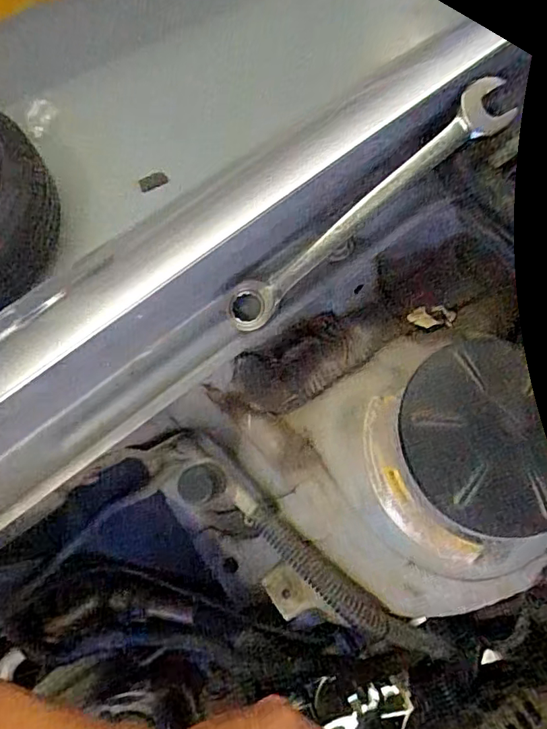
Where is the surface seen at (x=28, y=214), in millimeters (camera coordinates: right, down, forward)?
(-575, -352, 1235)

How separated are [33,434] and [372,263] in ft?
0.68

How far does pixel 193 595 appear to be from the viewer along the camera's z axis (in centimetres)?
43.0

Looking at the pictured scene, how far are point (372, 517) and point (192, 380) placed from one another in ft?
0.39

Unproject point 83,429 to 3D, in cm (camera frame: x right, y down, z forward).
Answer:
(-10.3, 3.5, 28.5)

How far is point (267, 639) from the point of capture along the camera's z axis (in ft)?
1.41

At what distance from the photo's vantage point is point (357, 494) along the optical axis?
10.96 inches

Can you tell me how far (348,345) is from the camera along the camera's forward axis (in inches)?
12.03

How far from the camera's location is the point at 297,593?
0.34 meters

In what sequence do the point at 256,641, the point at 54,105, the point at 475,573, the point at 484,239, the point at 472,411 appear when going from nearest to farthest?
1. the point at 472,411
2. the point at 475,573
3. the point at 484,239
4. the point at 256,641
5. the point at 54,105

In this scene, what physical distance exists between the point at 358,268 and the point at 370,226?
0.077 ft

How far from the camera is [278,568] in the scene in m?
0.35

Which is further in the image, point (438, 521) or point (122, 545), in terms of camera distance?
point (122, 545)

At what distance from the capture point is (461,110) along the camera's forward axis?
10.37 inches

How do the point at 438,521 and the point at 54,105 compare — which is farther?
the point at 54,105

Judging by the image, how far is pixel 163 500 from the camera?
425 millimetres

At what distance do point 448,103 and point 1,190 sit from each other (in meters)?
1.27

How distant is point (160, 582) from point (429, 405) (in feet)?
0.99

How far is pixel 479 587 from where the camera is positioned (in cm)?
27.6

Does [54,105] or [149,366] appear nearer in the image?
[149,366]

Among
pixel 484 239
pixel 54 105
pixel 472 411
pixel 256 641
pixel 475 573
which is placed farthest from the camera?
pixel 54 105

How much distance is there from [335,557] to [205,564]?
173mm

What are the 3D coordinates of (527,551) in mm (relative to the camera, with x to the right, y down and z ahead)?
(130, 96, 269)
